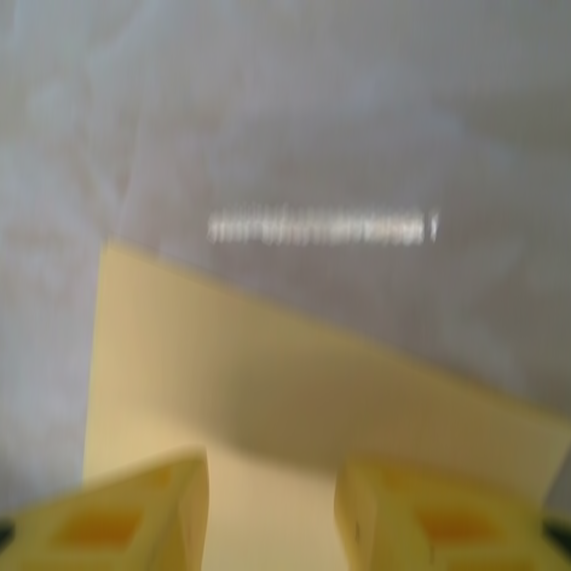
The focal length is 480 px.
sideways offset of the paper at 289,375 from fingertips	2 mm to the right
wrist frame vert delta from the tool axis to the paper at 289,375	19 mm up
